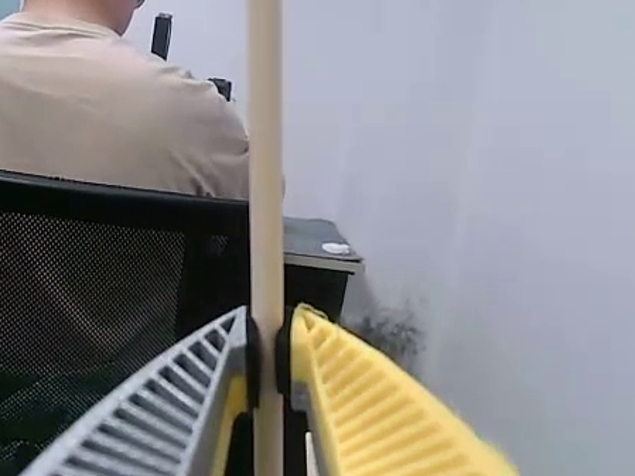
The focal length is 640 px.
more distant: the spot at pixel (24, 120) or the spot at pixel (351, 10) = the spot at pixel (351, 10)
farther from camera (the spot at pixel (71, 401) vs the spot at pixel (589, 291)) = the spot at pixel (589, 291)
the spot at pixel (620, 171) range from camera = 104.2 centimeters
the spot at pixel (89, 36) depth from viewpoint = 70.5 centimeters
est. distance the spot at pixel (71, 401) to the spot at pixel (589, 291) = 81.8 centimeters
